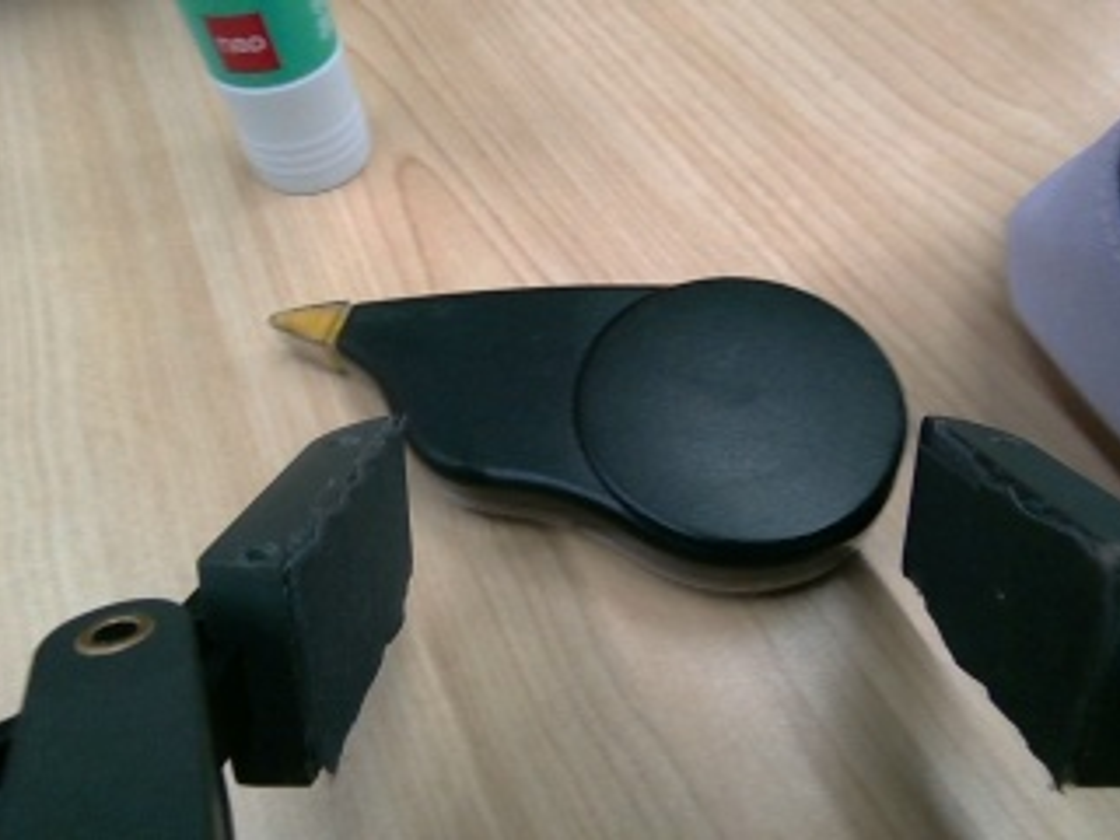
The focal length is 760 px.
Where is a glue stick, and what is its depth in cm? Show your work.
Pixel: (271, 47)
Edges: (227, 103), (347, 63)
Apparent span = √((347 - 227)² + (103 - 63)²) = 126 px
Real span ≈ 2.4 cm
Distance from the camera = focal length · real span / apparent span = 760 · 2.4 / 126 = 14.5 cm
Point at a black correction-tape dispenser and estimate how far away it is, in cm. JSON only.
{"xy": [677, 411], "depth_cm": 10.8}
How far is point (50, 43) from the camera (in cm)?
19.6
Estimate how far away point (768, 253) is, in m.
0.148
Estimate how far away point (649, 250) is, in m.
0.150
